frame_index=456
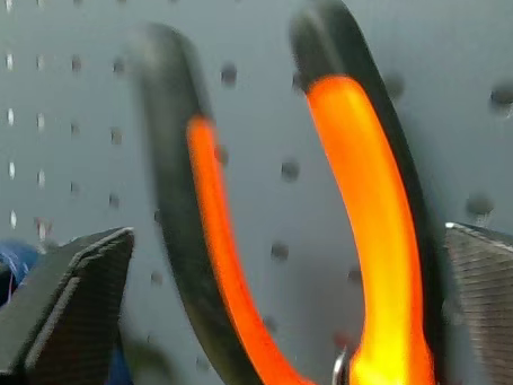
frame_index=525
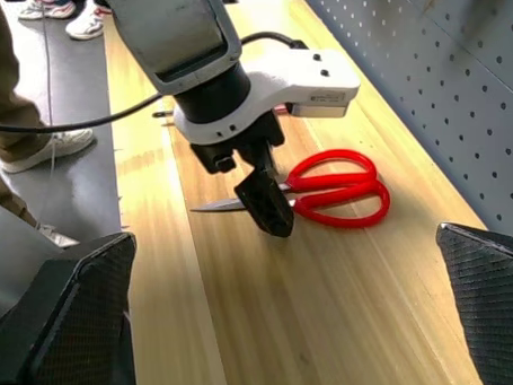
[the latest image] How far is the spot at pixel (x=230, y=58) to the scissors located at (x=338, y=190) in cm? 16.8 centimetres
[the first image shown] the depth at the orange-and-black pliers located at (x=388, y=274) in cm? 11.0 centimetres
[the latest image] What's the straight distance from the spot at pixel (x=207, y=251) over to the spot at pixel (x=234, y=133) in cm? 9.6 centimetres
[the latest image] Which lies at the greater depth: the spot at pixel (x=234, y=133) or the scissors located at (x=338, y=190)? The scissors located at (x=338, y=190)
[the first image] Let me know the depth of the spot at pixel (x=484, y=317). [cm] 8.7 centimetres
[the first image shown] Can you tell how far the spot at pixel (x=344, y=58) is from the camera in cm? 10.1 centimetres
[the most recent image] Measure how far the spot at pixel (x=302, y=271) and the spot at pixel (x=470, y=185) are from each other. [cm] 18.2 centimetres
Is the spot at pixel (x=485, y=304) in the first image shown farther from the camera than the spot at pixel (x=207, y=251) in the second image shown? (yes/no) No
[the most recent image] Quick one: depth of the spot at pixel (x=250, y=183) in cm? 31.4 centimetres
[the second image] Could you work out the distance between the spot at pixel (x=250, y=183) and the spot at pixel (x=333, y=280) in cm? 9.2 centimetres
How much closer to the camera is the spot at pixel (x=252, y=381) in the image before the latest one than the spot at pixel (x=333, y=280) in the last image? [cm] 22.8 centimetres
